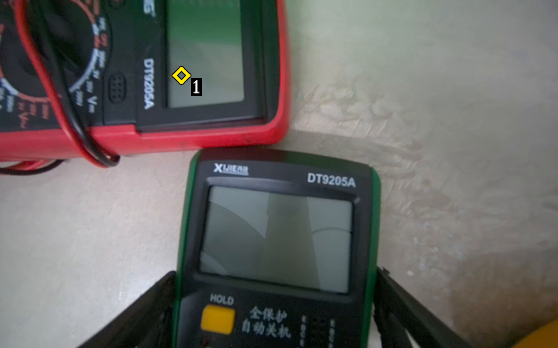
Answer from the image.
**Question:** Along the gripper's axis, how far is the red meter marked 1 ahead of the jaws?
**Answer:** About 3.0 centimetres.

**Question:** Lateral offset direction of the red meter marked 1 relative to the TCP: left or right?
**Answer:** left

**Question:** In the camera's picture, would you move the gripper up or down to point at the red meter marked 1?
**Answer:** Head up to aim at the red meter marked 1.

